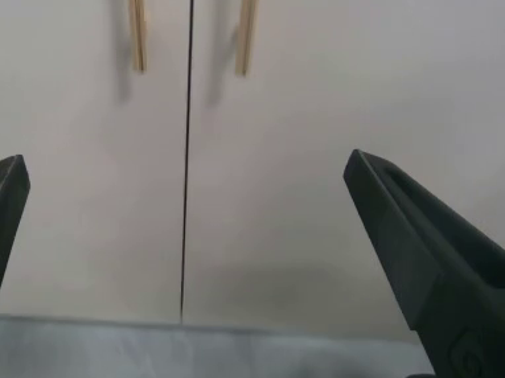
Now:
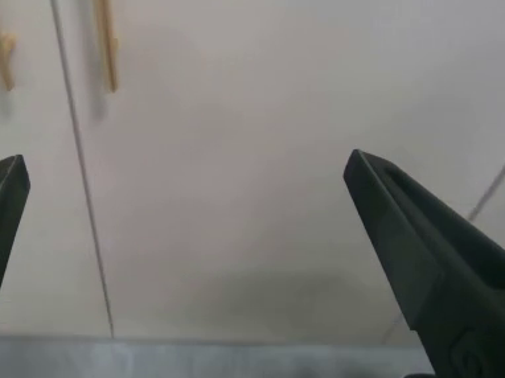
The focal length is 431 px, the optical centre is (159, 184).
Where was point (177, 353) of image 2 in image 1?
[184, 342]
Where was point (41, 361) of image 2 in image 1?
[50, 346]
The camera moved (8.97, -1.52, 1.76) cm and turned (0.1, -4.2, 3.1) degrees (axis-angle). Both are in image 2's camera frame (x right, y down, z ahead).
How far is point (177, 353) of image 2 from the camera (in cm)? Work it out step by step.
In image 1: (184, 342)
Lens distortion: small
Corrected for the turn = (184, 342) rotated by (-0.1, 4.2, -3.1) degrees = (225, 342)
Shift in x = 225 - 177 = 48 px
Pixels from centre = 225 - 159 = 66 px
Depth = (focal length × move right - pixels from centre × move ahead) / shift = (431 × 8.97 - 66 × 1.76) / 48 = (3866.07 - 116.16) / 48 = 3749.91 / 48 = 78.1 cm
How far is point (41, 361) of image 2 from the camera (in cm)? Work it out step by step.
In image 1: (50, 346)
Lens distortion: small
Corrected for the turn = (50, 346) rotated by (-0.1, 4.2, -3.1) degrees = (92, 349)
Shift in x = 92 - 41 = 51 px
Pixels from centre = 92 - 159 = -67 px
Depth = (focal length × move right - pixels from centre × move ahead) / shift = (431 × 8.97 - (-67) × 1.76) / 51 = (3866.07 - (-117.92)) / 51 = 3983.99 / 51 = 78.1 cm
